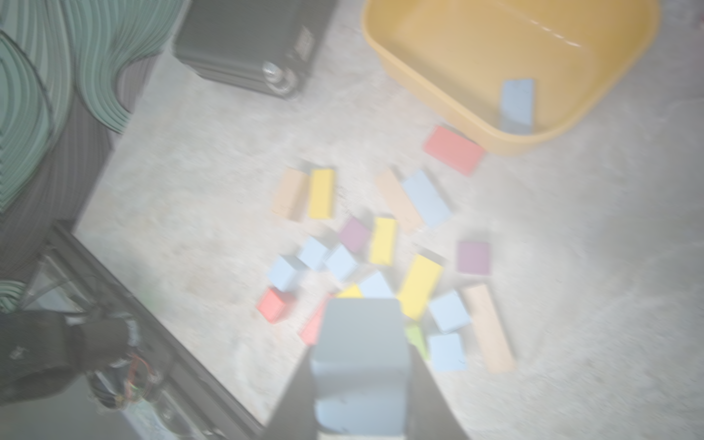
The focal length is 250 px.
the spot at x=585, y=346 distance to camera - 23 cm
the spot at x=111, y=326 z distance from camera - 35 cm
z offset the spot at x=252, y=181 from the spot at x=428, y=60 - 6 cm
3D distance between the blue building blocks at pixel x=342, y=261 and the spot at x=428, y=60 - 26 cm
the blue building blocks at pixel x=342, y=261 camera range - 28 cm
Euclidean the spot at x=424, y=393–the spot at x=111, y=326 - 48 cm
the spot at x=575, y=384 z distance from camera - 23 cm
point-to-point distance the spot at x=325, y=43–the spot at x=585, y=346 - 46 cm
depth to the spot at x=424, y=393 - 7 cm
